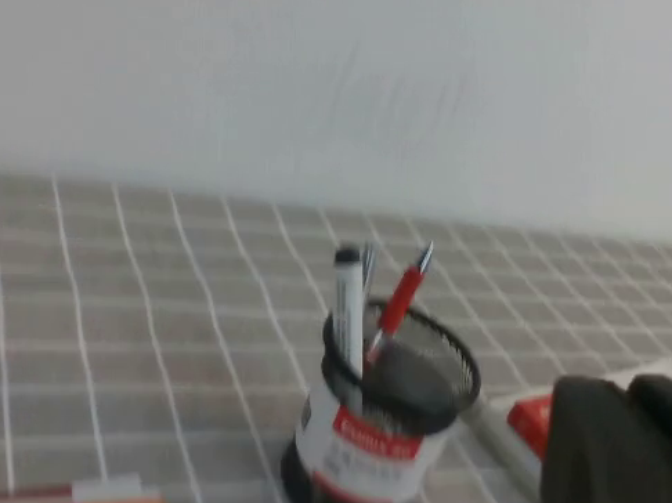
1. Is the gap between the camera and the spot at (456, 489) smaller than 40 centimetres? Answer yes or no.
No.
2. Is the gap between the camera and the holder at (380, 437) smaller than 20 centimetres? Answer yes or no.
No.
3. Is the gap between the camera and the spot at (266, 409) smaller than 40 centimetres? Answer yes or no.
No.
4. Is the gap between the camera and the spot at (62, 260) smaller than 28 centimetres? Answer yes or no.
No.
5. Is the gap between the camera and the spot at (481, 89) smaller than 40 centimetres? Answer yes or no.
No.
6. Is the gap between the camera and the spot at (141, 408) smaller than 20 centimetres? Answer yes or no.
No.
